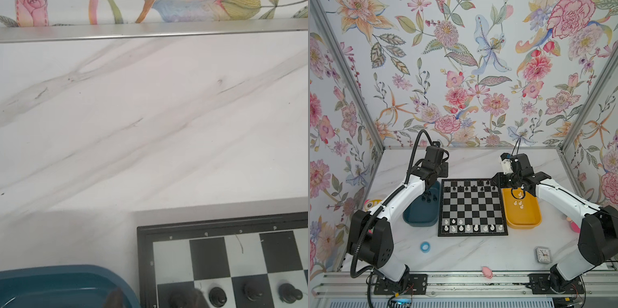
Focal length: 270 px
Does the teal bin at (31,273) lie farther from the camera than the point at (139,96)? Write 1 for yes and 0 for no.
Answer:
0
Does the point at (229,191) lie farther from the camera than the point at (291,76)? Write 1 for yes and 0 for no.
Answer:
0
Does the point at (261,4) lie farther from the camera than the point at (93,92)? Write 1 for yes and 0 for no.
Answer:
1
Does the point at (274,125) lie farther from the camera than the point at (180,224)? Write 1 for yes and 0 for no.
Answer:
1
